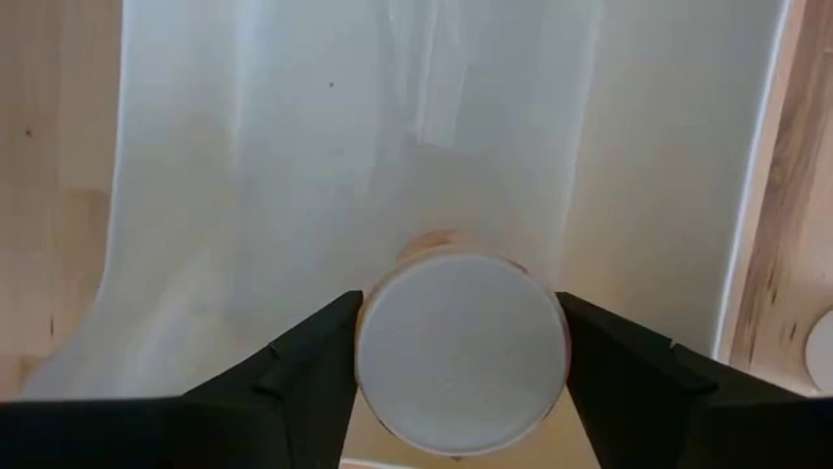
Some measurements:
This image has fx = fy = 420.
tool tip to the white cap near 462,352: 2.6 cm.
